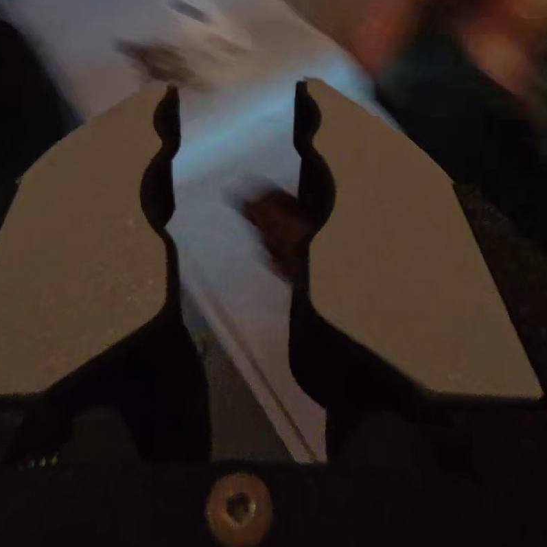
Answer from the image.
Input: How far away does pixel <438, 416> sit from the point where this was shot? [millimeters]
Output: 69 millimeters
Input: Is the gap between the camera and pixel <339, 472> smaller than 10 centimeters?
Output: yes
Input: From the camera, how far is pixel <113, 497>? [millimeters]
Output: 57 millimeters
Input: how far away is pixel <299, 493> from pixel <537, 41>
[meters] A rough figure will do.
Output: 0.27 meters
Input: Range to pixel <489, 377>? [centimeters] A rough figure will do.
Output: 7 centimeters
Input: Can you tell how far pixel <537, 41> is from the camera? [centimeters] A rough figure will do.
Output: 26 centimeters
